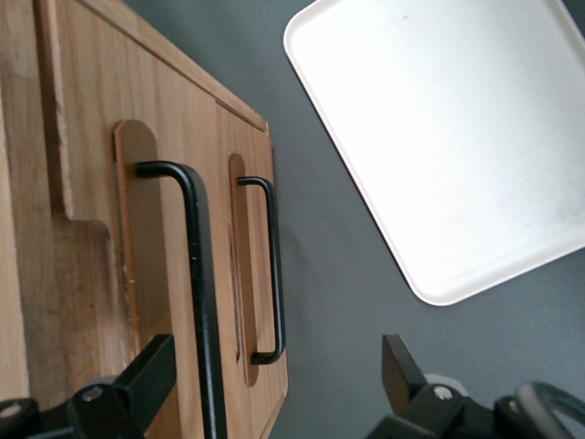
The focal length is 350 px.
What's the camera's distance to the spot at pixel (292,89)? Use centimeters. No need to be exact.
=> Estimated at 43 centimetres.
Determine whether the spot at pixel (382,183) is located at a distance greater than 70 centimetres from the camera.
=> no
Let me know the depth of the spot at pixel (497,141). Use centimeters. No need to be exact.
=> 38 centimetres or so.
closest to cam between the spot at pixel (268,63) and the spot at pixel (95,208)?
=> Should be the spot at pixel (95,208).
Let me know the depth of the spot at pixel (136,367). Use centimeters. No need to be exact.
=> About 12 centimetres from the camera.
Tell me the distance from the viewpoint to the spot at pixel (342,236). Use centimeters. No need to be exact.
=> Maybe 43 centimetres.
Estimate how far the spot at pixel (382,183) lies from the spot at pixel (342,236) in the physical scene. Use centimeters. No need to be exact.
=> I'd say 8 centimetres.
